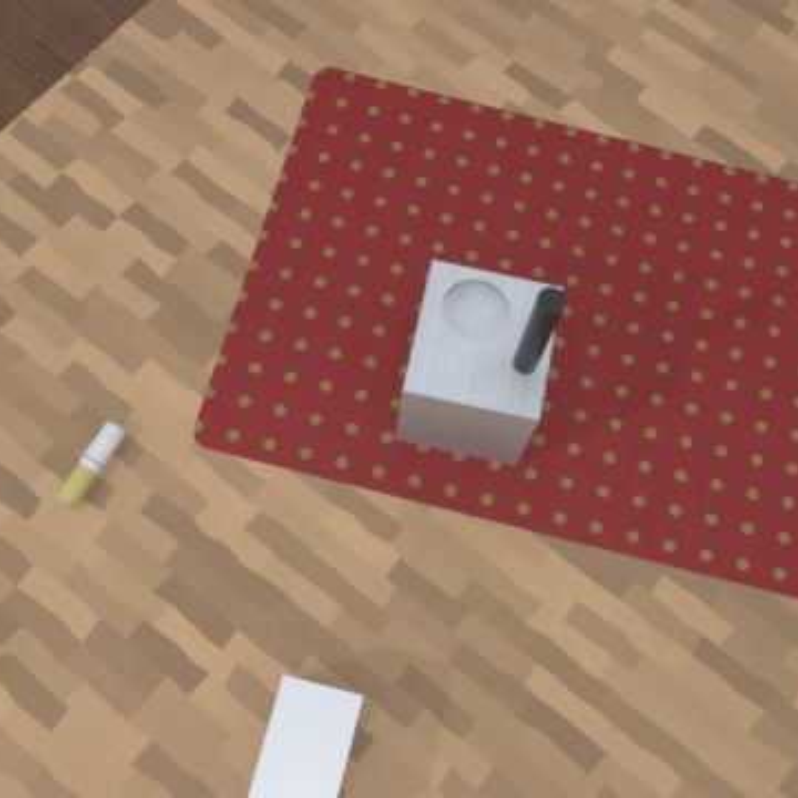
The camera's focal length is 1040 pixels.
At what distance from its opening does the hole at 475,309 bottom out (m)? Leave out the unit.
0.006

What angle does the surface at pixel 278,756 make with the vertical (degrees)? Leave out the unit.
90

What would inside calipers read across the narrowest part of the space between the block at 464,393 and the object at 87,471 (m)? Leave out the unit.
0.133

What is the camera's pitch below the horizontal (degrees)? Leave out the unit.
70

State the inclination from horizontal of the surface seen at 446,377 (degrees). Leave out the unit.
0

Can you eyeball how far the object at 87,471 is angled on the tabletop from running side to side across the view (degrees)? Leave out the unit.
62

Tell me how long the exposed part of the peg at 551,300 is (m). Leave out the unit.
0.065

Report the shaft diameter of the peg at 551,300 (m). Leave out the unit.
0.012

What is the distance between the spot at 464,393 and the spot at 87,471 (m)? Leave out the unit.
0.187

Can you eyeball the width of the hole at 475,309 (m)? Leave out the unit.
0.031

